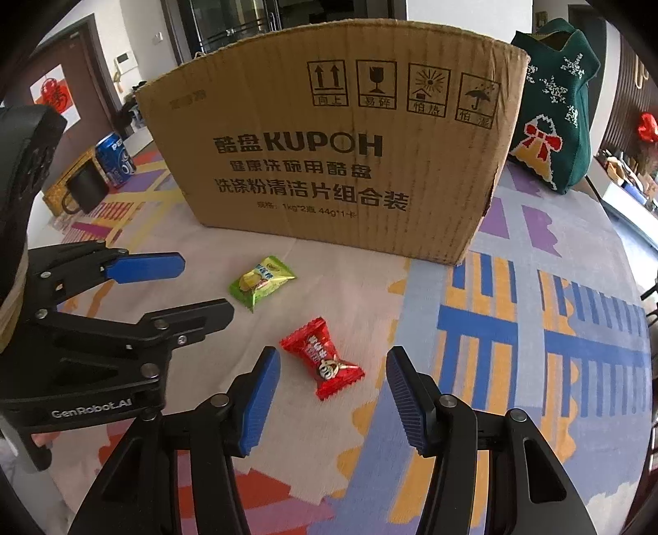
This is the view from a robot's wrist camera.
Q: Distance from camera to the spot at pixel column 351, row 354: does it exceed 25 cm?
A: no
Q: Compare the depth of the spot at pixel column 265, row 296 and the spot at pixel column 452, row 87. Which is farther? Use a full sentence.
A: Between the spot at pixel column 265, row 296 and the spot at pixel column 452, row 87, the object deeper in the scene is the spot at pixel column 265, row 296.
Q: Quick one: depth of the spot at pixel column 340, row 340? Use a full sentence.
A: The spot at pixel column 340, row 340 sits 15.0 cm from the camera.
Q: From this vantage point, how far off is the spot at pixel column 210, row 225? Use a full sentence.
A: The distance between the lens and the spot at pixel column 210, row 225 is 21.4 cm.
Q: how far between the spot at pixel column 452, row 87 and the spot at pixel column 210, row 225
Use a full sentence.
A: Taking depth into account, the spot at pixel column 452, row 87 and the spot at pixel column 210, row 225 are 21.8 cm apart.
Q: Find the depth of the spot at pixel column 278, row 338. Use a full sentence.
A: In this image, the depth of the spot at pixel column 278, row 338 is roughly 15.4 cm.
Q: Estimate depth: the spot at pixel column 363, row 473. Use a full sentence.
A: From the lens, the spot at pixel column 363, row 473 is about 10.6 cm away.
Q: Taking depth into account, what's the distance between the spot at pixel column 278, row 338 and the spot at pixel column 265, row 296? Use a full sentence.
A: Between the spot at pixel column 278, row 338 and the spot at pixel column 265, row 296, the distance is 3.1 cm.
